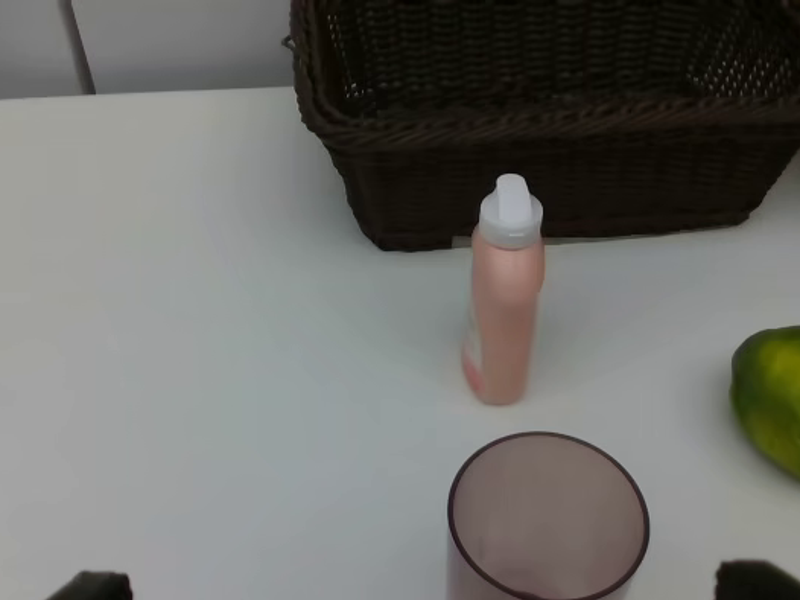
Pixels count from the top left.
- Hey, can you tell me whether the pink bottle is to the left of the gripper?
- No.
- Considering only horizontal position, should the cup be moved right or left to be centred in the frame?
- Left.
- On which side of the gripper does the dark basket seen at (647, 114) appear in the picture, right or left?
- Right.
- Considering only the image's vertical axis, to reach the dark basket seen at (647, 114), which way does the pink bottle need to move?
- Up.
